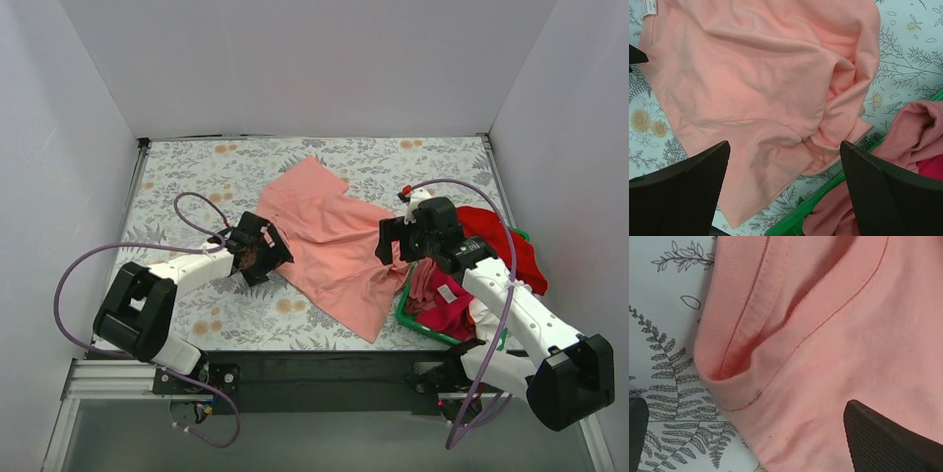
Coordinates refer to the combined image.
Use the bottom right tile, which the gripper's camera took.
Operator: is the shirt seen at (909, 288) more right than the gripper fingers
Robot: yes
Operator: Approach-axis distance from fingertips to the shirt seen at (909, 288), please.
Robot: approximately 5.5 cm
